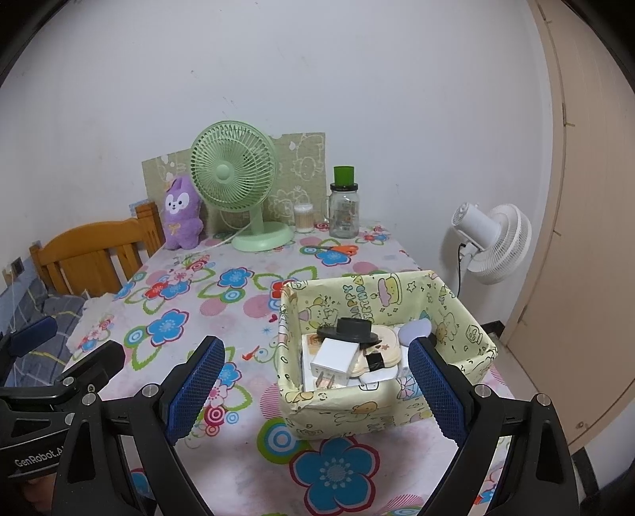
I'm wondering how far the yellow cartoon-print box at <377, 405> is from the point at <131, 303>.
51.1 centimetres
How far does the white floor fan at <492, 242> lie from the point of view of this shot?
61.4 centimetres
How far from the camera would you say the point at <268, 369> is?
29.1 centimetres
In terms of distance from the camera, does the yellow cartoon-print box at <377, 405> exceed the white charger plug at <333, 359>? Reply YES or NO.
NO
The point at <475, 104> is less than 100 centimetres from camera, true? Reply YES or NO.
YES
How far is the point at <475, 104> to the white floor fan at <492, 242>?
49.5 centimetres
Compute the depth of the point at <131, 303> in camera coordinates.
41.5 centimetres
